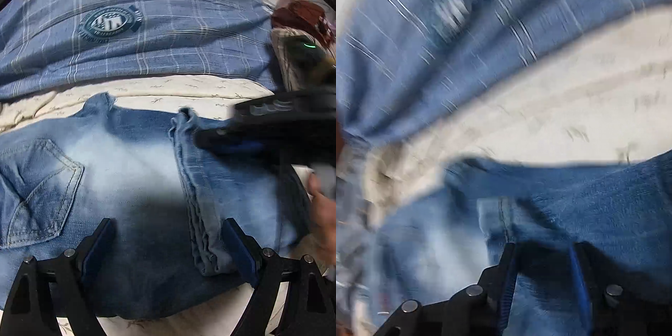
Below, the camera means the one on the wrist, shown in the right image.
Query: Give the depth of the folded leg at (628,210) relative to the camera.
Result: 4 inches
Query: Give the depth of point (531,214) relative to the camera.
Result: 5 inches
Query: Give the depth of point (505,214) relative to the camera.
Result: 5 inches
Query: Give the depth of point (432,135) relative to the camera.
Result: 17 inches
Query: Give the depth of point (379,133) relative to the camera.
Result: 20 inches
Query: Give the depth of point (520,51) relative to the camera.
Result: 11 inches
